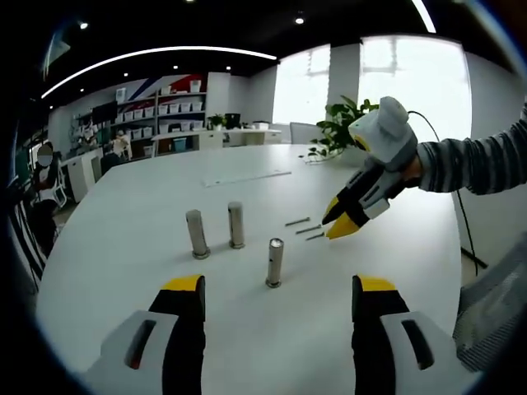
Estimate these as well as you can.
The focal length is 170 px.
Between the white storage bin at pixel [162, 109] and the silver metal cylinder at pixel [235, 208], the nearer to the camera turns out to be the silver metal cylinder.
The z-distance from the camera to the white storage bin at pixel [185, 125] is 425.5 cm.
